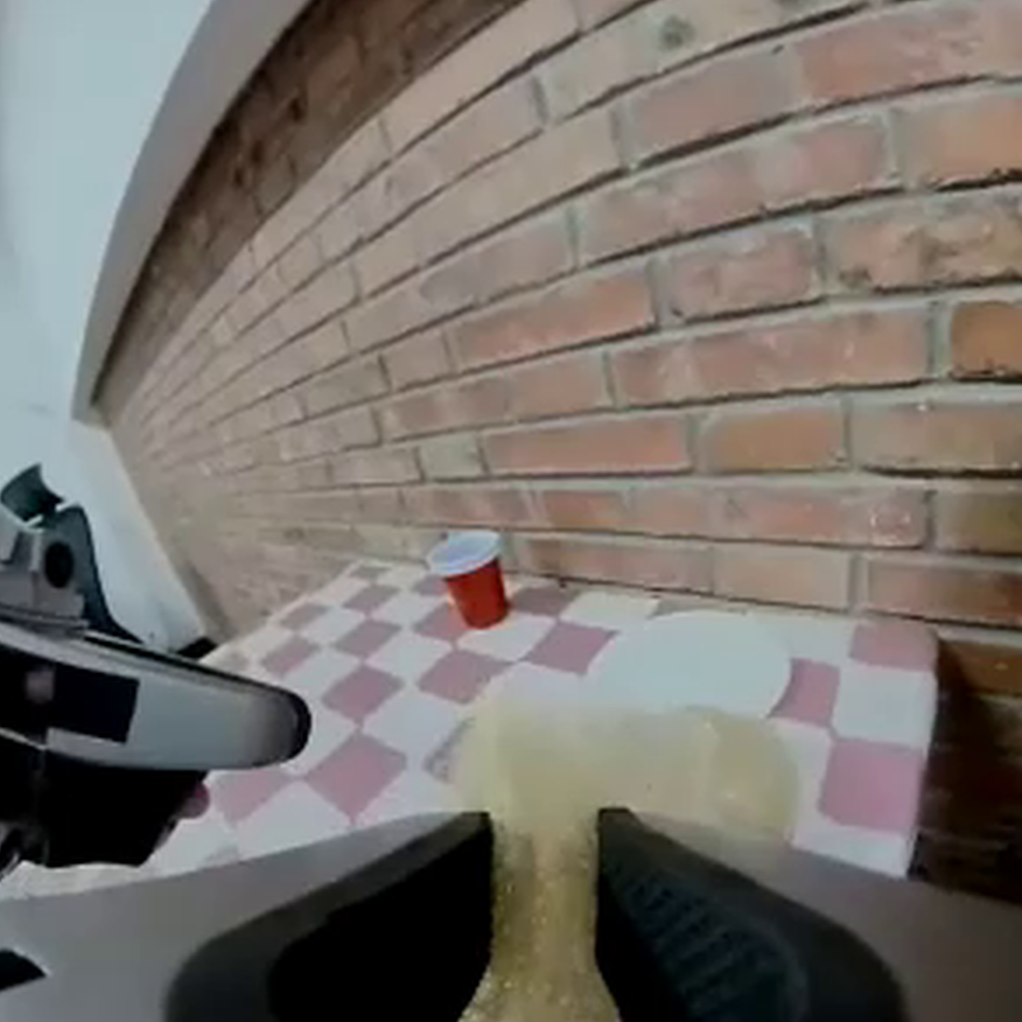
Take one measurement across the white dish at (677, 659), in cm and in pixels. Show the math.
Physical span ~ 15.3 cm
Opposite edges: (601, 656), (789, 668)
Span in the image = sqrt((789 - 601)**2 + (668 - 656)**2) = 188 px
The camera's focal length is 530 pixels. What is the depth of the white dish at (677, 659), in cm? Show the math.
Distance = focal length * physical span / span in the image = 530 * 15.3 / 188 = 43.1 cm
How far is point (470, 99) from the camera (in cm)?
39.3
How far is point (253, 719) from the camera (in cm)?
14.9
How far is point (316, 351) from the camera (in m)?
0.719
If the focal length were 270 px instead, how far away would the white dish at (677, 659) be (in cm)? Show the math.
Distance = focal length * physical span / span in the image = 270 * 15.3 / 188 = 22.0 cm
